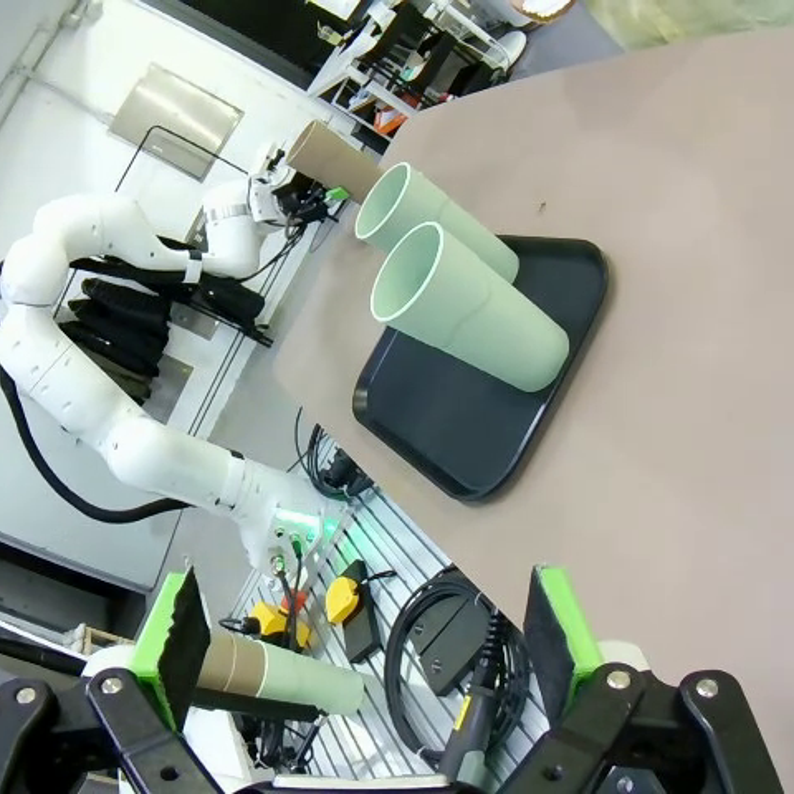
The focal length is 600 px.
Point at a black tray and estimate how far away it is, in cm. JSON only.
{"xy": [452, 420], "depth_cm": 59.8}
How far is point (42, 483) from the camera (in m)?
4.060
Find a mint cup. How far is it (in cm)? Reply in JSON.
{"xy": [434, 293], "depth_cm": 41.7}
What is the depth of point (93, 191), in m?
3.717
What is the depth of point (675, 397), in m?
0.385
